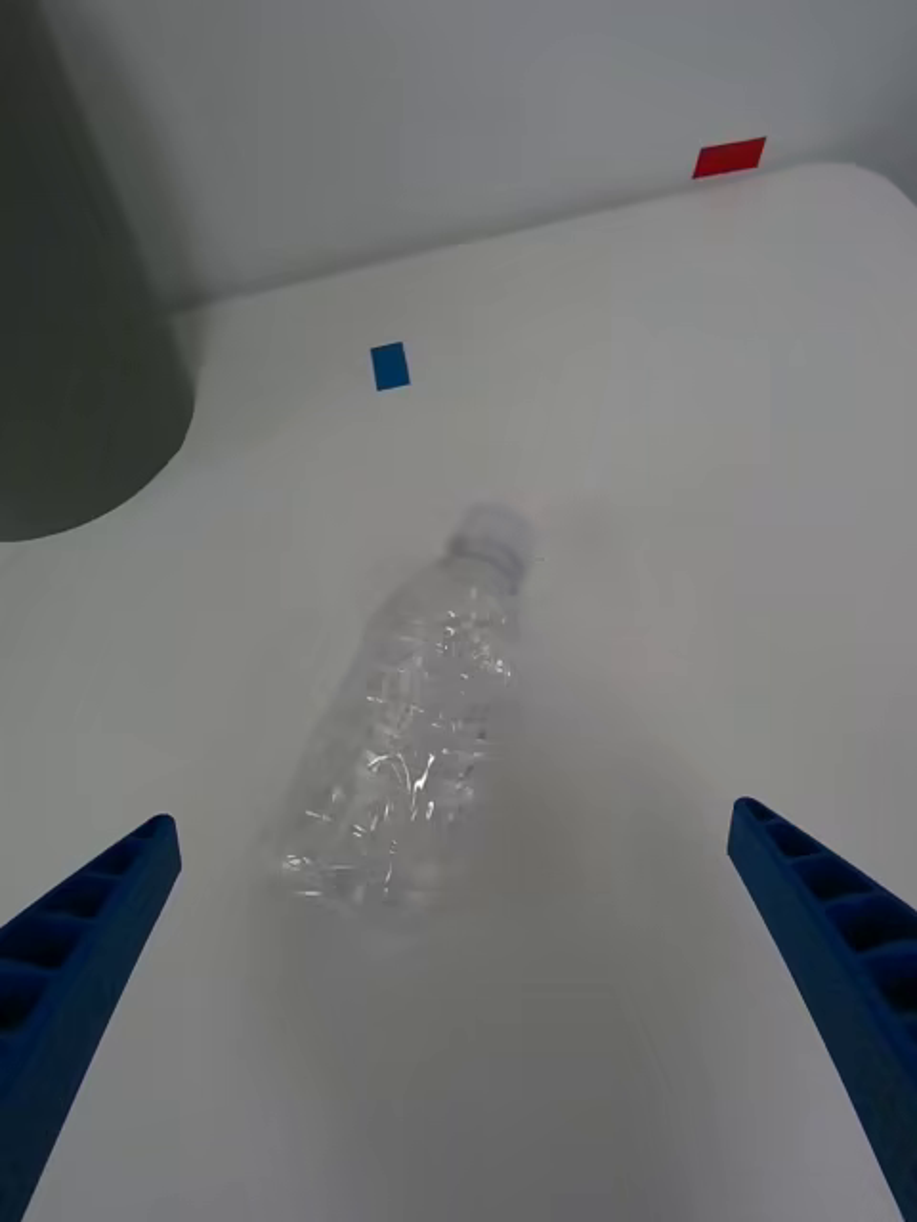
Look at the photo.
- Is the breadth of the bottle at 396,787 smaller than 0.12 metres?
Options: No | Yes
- Yes
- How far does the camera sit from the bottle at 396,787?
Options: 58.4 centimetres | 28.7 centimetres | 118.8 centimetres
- 28.7 centimetres
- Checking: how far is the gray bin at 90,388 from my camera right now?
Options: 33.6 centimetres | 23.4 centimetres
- 33.6 centimetres
